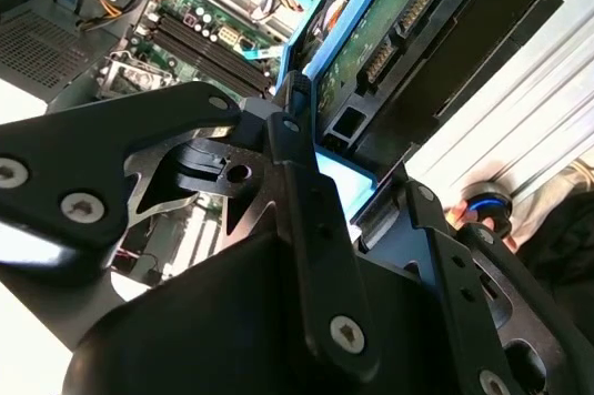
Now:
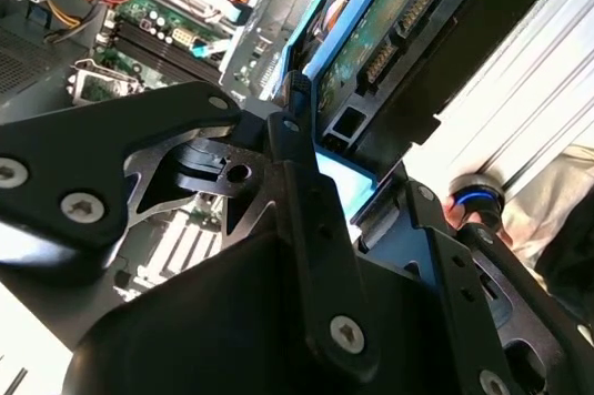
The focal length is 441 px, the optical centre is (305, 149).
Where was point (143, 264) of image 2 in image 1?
[169, 262]
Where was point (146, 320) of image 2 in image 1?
on the gripper
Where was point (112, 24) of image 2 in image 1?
[156, 18]
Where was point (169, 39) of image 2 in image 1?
[213, 37]
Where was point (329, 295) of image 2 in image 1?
on the gripper
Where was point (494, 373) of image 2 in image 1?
on the gripper
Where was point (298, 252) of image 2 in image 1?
on the gripper
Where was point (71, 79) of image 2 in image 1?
[104, 70]
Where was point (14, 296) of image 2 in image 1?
on the gripper
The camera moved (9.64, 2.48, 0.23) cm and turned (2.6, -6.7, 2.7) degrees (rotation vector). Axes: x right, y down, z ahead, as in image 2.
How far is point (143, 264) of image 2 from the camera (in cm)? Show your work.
Same point in image 1: (169, 262)
Lens distortion: small
With the camera's turn undone = (169, 262) rotated by (-2.6, 6.7, -2.7) degrees = (228, 285)
Disparity in x = 228 - 143 = 85 px
Pixels from centre = 228 - 305 = -77 px
Depth = (focal length * move right - pixels from centre * move ahead) / disparity = (441 * 9.64 - (-77) * 0.23) / 85 = (4251.24 - (-17.71)) / 85 = 4268.95 / 85 = 50.2 cm
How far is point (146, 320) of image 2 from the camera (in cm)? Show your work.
Same point in image 1: it moves with the camera, so can't triangulate
Estimated depth ~ 5.9 cm
